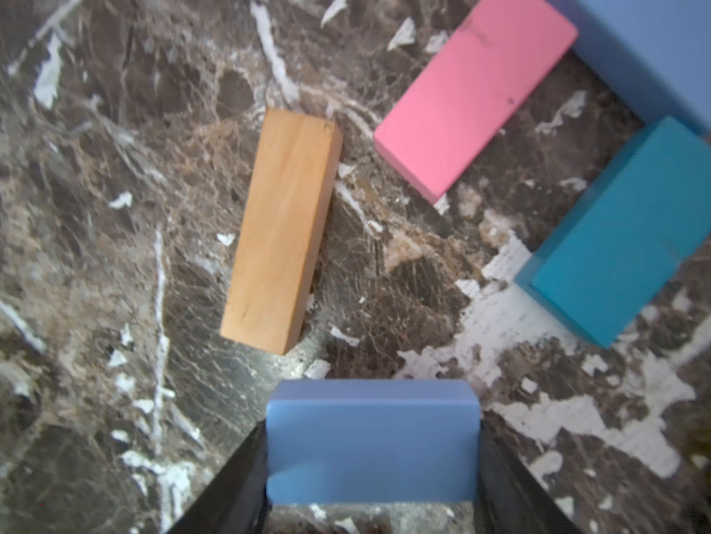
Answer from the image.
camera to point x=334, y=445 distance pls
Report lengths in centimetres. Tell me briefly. The depth of point x=334, y=445 is 8.5 centimetres.
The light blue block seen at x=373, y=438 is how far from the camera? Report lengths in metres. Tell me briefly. From the lens, the light blue block seen at x=373, y=438 is about 0.084 metres away.
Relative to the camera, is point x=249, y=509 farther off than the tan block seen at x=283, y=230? Nope
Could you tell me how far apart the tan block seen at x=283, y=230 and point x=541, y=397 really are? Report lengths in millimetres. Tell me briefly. The distance from the tan block seen at x=283, y=230 to point x=541, y=397 is 105 millimetres.
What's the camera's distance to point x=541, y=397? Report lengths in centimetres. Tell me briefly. The estimated depth of point x=541, y=397 from the camera is 10.3 centimetres.
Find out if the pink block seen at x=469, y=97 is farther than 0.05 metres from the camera Yep
